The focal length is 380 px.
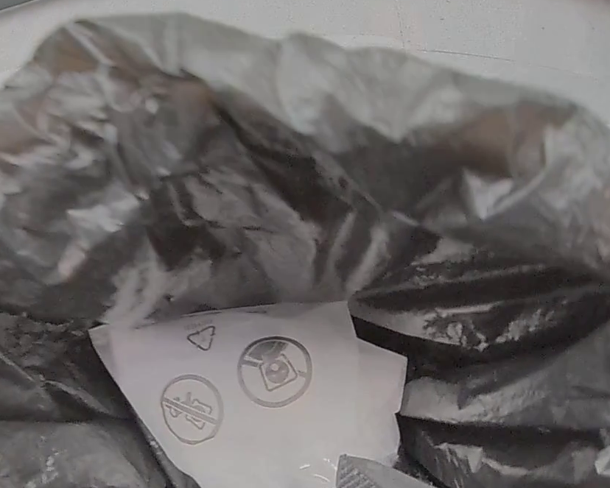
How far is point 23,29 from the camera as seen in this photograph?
0.33 metres

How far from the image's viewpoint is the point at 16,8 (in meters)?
0.34

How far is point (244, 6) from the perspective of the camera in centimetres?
33.5

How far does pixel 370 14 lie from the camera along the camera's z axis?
1.097 feet

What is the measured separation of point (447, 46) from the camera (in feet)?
1.08

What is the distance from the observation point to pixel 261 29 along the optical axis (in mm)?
332

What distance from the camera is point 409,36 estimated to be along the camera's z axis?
0.33 m
